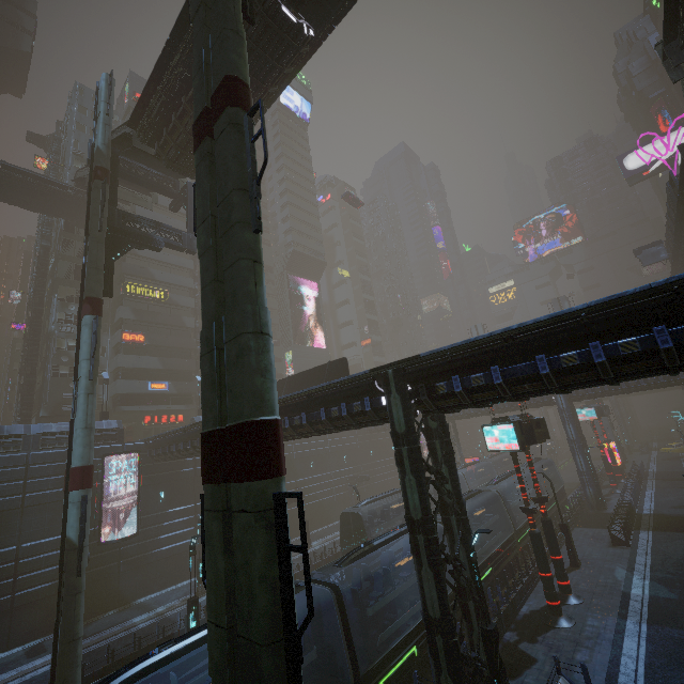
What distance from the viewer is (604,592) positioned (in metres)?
18.2

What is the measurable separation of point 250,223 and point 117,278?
44.5 metres

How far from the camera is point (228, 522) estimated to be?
22.6 ft

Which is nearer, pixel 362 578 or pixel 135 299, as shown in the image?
pixel 362 578

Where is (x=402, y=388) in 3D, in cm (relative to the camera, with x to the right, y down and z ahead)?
(233, 180, 1322)

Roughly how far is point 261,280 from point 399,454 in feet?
28.6

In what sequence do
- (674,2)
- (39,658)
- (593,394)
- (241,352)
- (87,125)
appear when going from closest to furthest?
1. (241,352)
2. (674,2)
3. (39,658)
4. (593,394)
5. (87,125)

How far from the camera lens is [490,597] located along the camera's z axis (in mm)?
17641

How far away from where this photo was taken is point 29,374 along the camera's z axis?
116 ft

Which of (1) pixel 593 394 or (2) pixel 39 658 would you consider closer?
(2) pixel 39 658

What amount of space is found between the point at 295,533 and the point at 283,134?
7498cm

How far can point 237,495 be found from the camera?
654cm

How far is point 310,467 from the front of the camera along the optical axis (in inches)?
1683

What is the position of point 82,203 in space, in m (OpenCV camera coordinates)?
(-28.42, -15.18, 37.50)

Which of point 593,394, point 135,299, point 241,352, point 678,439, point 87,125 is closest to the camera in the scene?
point 241,352

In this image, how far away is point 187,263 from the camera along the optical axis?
49.1 meters

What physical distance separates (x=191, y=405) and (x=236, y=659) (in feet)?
135

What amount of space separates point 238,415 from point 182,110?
2027 cm

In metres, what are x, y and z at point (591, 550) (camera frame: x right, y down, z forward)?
(17.20, 14.40, 23.58)

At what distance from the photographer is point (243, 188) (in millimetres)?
8117

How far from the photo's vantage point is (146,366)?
41.2m

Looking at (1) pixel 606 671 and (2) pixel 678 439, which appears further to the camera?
(2) pixel 678 439

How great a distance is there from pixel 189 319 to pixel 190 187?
2306cm
